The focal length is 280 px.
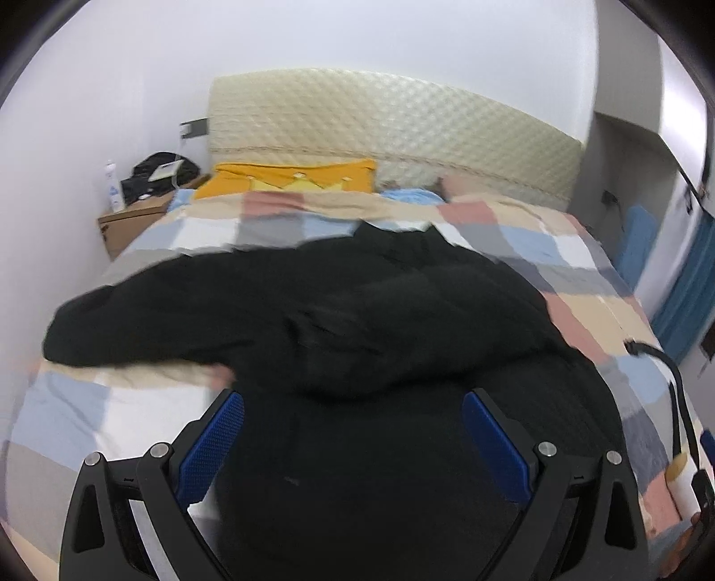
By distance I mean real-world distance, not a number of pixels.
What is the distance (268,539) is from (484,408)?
19.0 cm

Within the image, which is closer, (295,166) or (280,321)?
(280,321)

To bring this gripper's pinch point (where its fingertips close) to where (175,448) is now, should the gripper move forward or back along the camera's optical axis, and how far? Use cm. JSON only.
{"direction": "back", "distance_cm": 6.5}

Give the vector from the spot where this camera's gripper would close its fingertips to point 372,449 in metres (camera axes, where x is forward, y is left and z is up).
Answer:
(0.102, -0.017, -0.093)

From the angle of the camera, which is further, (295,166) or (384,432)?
(295,166)

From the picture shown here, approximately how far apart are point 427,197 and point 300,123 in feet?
1.80

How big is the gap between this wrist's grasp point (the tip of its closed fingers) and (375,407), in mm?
155

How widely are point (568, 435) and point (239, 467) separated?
1.191 feet

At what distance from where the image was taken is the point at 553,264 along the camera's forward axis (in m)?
0.68

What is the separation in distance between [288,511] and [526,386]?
0.30m

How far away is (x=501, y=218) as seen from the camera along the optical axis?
0.77m

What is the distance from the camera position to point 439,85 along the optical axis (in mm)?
747

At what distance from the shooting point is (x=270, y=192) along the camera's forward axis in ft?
2.33

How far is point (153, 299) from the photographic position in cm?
33.9

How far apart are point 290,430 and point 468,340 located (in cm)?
21.2

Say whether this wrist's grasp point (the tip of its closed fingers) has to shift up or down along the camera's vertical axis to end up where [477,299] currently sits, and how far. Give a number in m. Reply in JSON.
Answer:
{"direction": "up", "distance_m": 0.050}

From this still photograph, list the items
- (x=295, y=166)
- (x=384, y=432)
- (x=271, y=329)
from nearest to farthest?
(x=384, y=432), (x=271, y=329), (x=295, y=166)

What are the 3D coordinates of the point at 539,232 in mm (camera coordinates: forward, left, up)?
(765, -639, 274)

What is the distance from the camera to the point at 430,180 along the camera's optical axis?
988 millimetres

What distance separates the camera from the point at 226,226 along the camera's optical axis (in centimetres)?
63.4

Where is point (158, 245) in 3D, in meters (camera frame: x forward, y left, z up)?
(0.558, 0.498, 0.170)

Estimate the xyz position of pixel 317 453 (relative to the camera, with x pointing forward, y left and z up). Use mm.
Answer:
(230, 34, -131)

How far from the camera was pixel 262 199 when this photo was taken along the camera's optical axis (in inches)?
27.60

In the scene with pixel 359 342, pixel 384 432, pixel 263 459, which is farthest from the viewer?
pixel 359 342

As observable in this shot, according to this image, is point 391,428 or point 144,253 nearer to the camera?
point 391,428

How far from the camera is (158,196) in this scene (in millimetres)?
805

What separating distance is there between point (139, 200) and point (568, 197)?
1.94 meters
